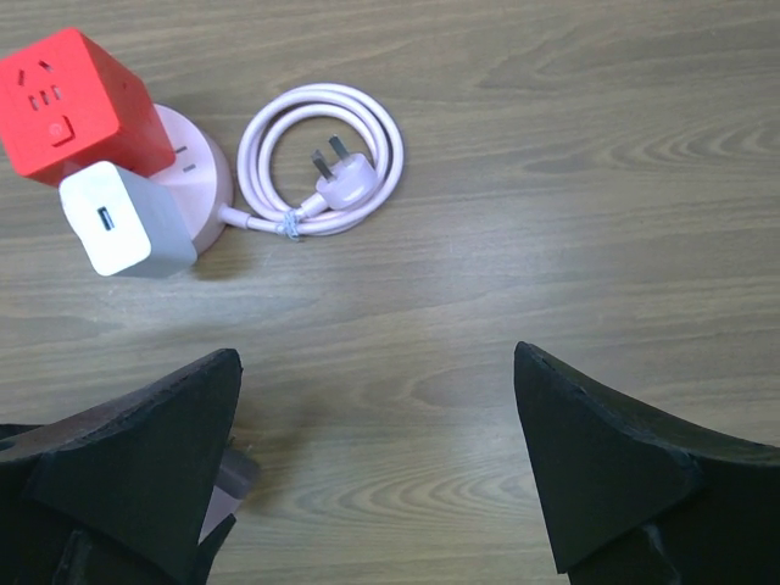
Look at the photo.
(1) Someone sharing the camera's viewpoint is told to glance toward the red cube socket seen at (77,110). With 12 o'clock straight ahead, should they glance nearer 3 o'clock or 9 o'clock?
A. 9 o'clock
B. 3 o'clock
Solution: A. 9 o'clock
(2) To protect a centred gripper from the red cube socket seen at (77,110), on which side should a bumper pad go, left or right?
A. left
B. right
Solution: A. left
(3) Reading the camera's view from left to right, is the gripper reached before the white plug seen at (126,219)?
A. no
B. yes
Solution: A. no
